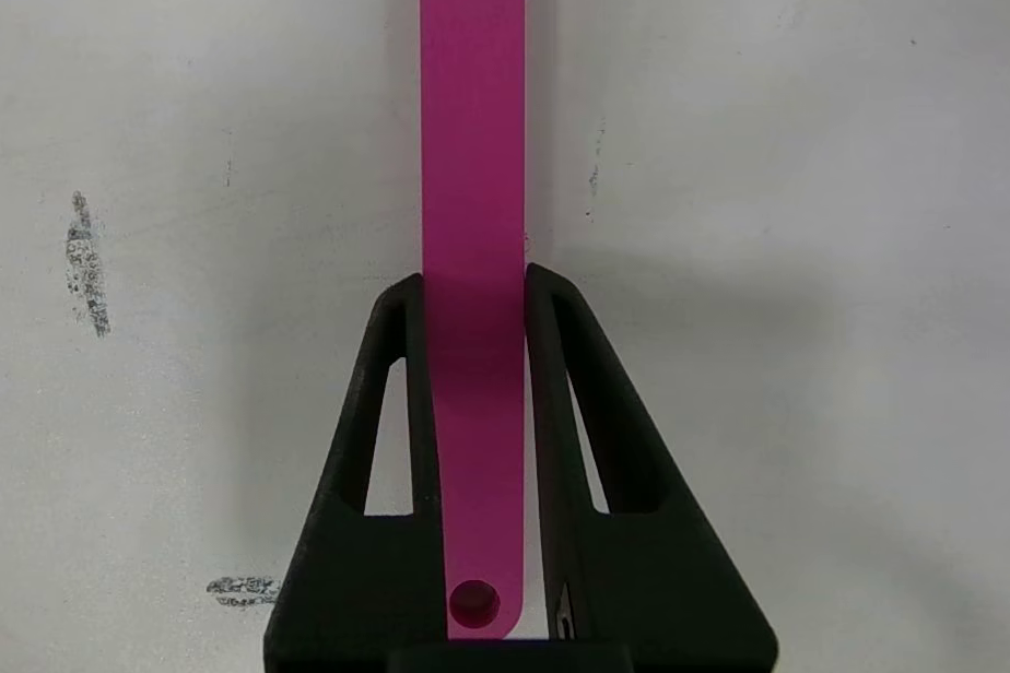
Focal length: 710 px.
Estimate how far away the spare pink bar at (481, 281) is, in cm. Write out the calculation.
Actual size: about 1.7 cm
Opposite edges: (423, 282), (524, 281)
Size in pixels = sqrt((524 - 423)^2 + (282 - 281)^2) = 101 px
Distance from the camera = focal length * actual size / size in pixels = 710 * 1.7 / 101 = 12.0 cm
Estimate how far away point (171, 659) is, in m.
0.14
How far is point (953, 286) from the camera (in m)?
0.13
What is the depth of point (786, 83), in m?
0.13
